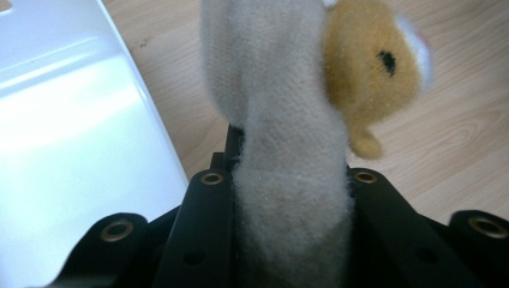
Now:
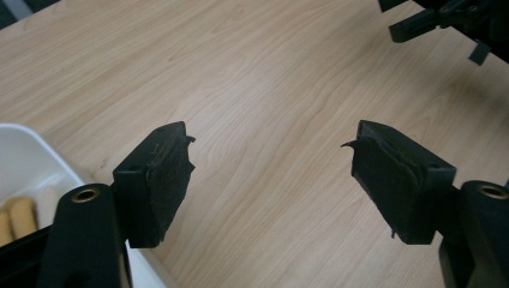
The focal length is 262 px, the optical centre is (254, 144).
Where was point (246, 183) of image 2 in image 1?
hidden
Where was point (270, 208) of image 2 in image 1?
hidden
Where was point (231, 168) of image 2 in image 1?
hidden
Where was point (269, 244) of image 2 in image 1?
hidden
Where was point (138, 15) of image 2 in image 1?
out of view
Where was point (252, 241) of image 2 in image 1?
hidden
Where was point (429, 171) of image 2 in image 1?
on the gripper
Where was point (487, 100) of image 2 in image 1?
out of view
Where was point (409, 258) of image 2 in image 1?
hidden
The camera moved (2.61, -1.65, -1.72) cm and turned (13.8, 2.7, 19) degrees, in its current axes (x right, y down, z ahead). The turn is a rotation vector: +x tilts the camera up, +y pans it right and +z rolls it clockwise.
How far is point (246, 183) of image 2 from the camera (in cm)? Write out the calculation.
Same point in image 1: hidden, so can't triangulate
Depth by eye: about 29.5 cm
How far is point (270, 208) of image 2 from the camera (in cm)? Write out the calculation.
Same point in image 1: hidden, so can't triangulate
Depth by eye: about 28.7 cm
